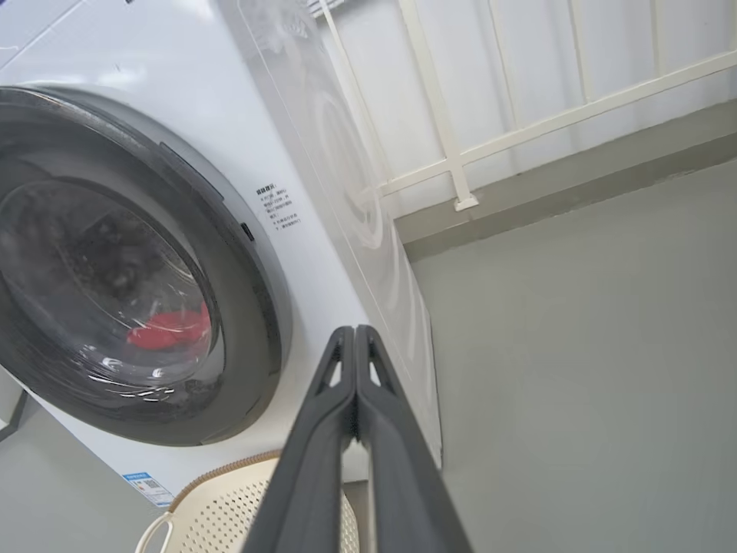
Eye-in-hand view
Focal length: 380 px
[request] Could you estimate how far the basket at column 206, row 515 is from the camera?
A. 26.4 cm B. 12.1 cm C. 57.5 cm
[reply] C
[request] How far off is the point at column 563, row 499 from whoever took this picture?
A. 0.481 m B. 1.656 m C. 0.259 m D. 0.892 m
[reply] A
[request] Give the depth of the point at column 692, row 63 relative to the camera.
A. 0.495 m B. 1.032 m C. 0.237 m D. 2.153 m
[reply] B
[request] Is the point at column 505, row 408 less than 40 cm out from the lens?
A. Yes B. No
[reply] B
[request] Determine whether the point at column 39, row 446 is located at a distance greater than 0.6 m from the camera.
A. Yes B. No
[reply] A
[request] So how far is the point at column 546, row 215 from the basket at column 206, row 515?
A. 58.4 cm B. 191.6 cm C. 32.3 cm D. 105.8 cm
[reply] D
